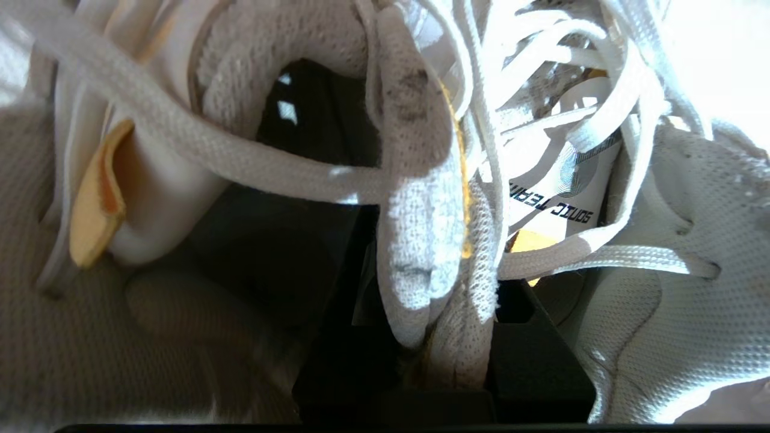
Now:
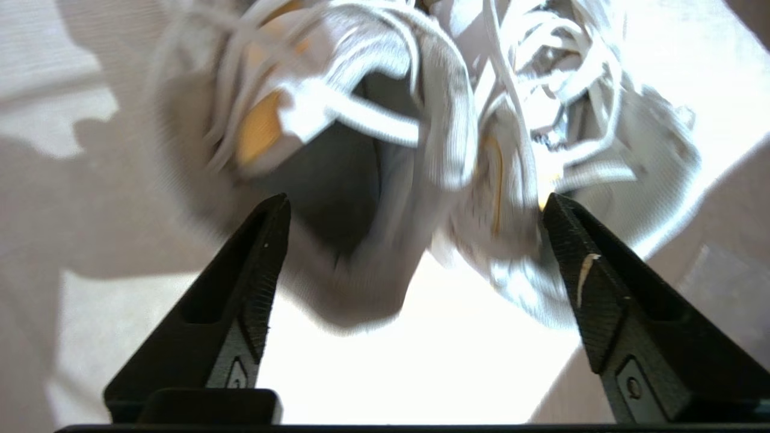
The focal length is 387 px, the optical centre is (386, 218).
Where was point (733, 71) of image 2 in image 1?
out of view
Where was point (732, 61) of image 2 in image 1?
out of view
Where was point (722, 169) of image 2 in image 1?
out of view
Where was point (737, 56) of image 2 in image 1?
out of view
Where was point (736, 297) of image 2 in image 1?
out of view
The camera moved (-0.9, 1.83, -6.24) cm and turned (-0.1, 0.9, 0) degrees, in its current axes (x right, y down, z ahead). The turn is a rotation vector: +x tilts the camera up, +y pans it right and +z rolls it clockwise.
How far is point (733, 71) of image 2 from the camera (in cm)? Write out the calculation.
Same point in image 1: out of view, so can't triangulate
Depth by eye ≈ 27.4 cm
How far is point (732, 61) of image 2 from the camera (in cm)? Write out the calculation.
Same point in image 1: out of view, so can't triangulate
Depth by eye ≈ 27.1 cm
